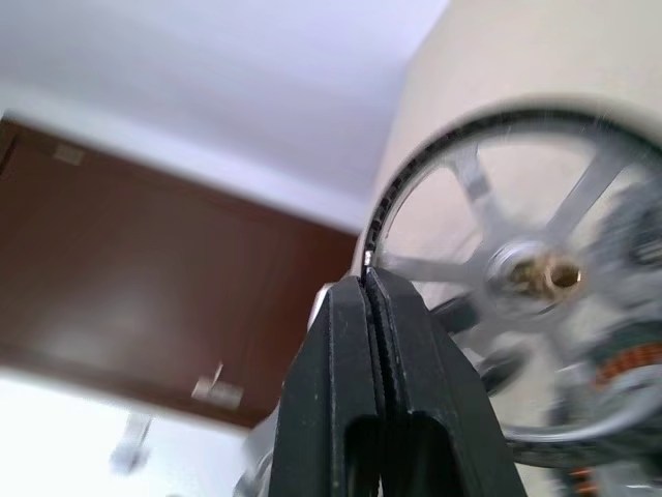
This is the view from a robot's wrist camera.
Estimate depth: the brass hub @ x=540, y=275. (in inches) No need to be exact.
4 in
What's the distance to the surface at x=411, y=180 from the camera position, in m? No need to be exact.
0.10 m
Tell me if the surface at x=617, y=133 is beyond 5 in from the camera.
no
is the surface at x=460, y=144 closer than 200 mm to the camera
yes
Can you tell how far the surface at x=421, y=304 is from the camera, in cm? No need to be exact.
7 cm
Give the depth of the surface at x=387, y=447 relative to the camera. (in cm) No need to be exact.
6 cm
